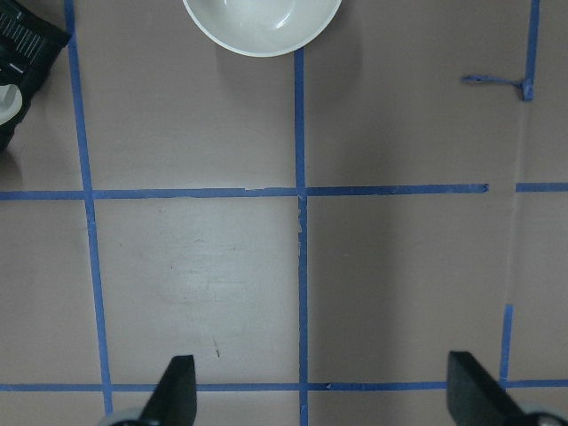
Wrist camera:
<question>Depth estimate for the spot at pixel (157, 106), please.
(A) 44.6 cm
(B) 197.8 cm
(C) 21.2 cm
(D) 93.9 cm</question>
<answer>(A) 44.6 cm</answer>
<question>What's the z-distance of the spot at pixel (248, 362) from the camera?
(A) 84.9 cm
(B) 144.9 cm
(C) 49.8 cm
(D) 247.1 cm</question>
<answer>(C) 49.8 cm</answer>
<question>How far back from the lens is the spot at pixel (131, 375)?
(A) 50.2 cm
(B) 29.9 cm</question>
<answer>(A) 50.2 cm</answer>
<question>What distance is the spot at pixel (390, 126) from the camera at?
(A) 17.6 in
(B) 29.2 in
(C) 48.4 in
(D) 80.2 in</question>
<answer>(A) 17.6 in</answer>
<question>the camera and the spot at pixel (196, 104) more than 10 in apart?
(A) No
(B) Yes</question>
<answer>(B) Yes</answer>
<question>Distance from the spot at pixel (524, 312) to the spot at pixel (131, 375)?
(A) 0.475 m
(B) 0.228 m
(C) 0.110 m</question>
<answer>(A) 0.475 m</answer>
